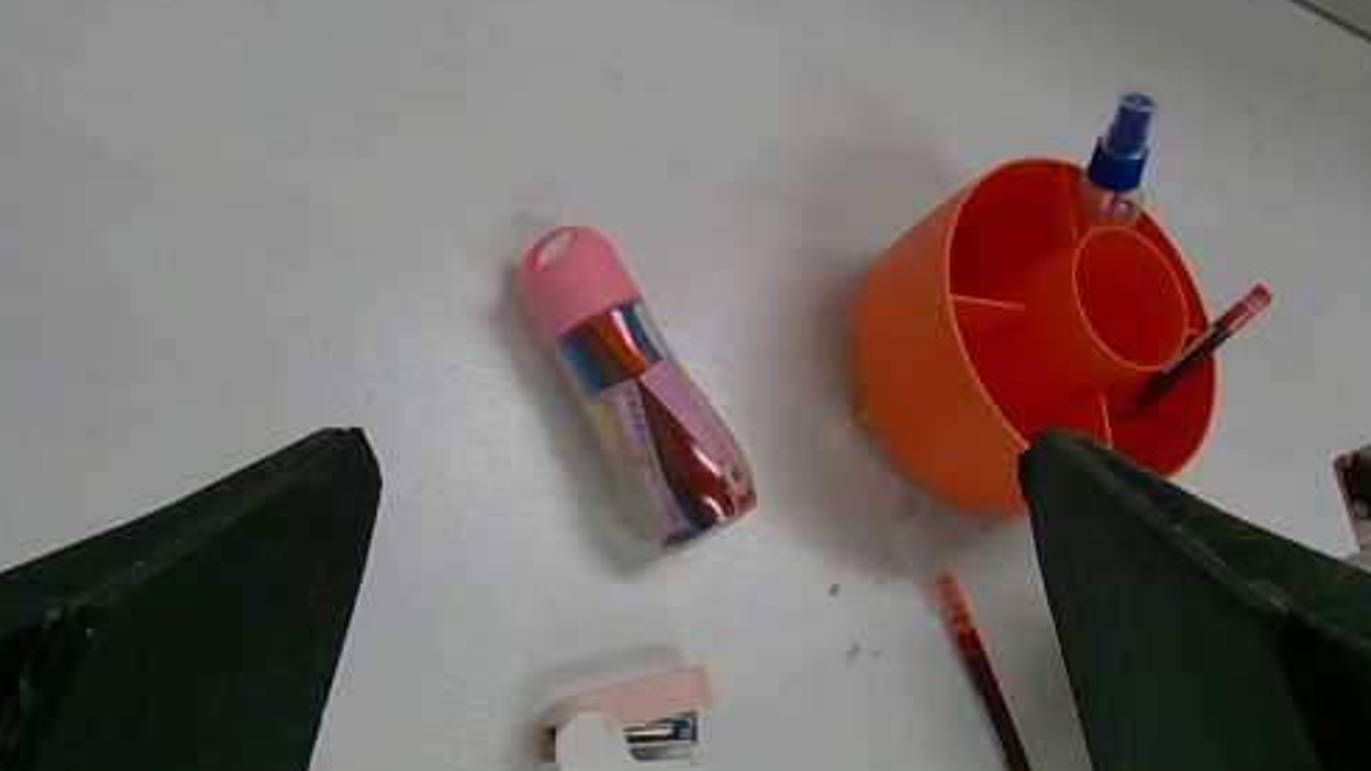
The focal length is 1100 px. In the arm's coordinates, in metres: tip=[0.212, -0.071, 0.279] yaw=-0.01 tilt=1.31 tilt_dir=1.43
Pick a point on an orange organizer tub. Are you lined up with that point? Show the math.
Orange organizer tub: pixel (1009, 322)
Where the gripper would land if lowered straight down: (386, 651)
Offset right in the picture ≈ 0.219 m
Offset up in the picture ≈ 0.130 m
Picture right, in the arm's axes = (cos(yaw), sin(yaw)) = (cos(-0.01), sin(-0.01)) = (1.000, -0.010)
Picture up, in the arm's axes = (-sin(yaw), cos(yaw)) = (0.010, 1.000)
Move = offset right * picture right + offset up * picture up = 0.219 * (1.000, -0.010) + 0.130 * (0.010, 1.000) = (0.220, 0.128) m
Target = tip + move = (0.212, -0.071) + (0.220, 0.128) = (0.432, 0.057) m
Distance to move = sqrt(0.220^2 + 0.128^2) = 0.255 m
Lined up (within 0.02 m)? 0.255 >= 0.02, so no
